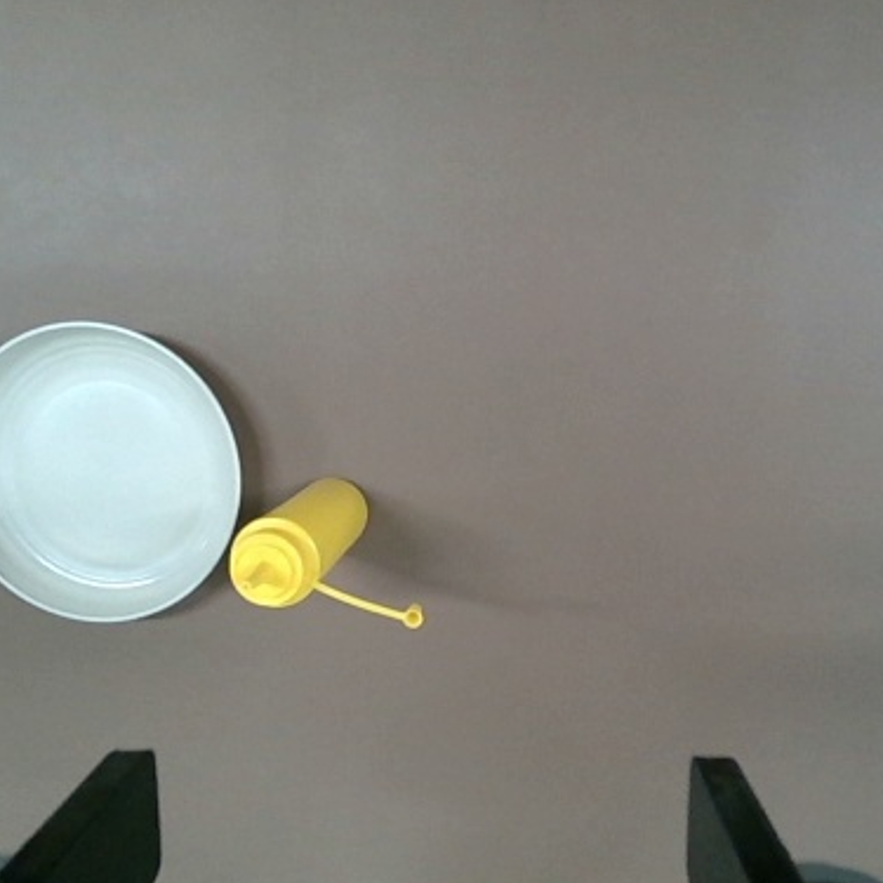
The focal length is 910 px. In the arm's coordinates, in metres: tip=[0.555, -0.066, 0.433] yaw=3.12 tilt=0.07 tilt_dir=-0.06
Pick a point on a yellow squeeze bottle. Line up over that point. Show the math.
Yellow squeeze bottle: pixel (283, 554)
Going straight down, the gripper lands at: (513, 462)
Error right in the image ≈ -0.110 m
Error up in the image ≈ -0.026 m
Image right, in the arm's axes = (cos(yaw), sin(yaw)) = (cos(3.12), sin(3.12)) = (-1.000, 0.022)
Image up, in the arm's axes = (-sin(yaw), cos(yaw)) = (-0.022, -1.000)
Move = error right * image right + error up * image up = -0.110 * (-1.000, 0.022) + (-0.026) * (-0.022, -1.000) = (0.111, 0.024) m
Target = tip + move = (0.555, -0.066) + (0.111, 0.024) = (0.666, -0.042) m
Length of the move = sqrt(0.111^2 + 0.024^2) = 0.114 m
Lined up to begin with (within 0.02 m)? 0.114 >= 0.02, so no
